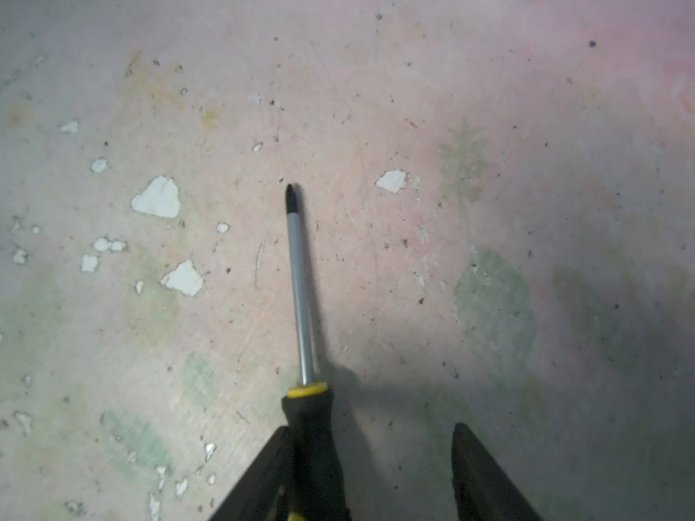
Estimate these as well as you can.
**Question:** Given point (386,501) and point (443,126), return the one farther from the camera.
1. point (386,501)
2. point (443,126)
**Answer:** 2.

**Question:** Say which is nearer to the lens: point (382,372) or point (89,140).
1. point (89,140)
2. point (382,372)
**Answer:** 2.

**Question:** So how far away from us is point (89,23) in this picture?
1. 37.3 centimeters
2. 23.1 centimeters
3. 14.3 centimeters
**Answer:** 3.

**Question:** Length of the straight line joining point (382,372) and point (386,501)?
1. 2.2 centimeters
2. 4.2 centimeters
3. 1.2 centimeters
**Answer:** 2.

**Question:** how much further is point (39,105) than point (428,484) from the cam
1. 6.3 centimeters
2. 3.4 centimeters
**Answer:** 2.

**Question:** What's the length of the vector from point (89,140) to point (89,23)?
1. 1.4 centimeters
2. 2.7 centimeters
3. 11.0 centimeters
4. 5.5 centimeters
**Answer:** 4.

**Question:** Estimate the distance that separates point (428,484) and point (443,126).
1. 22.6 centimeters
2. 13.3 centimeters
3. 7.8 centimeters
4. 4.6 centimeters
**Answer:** 2.

